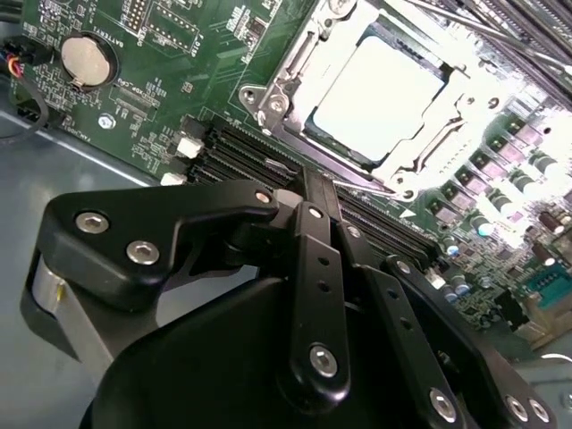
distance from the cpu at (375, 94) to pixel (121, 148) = 12.6cm
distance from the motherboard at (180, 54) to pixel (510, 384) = 16.5cm
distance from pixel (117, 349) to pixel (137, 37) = 13.5cm
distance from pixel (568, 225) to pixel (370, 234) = 11.0cm
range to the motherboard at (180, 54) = 15.3cm
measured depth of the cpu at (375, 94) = 15.2cm
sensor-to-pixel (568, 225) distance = 19.4cm
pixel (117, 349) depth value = 6.6cm
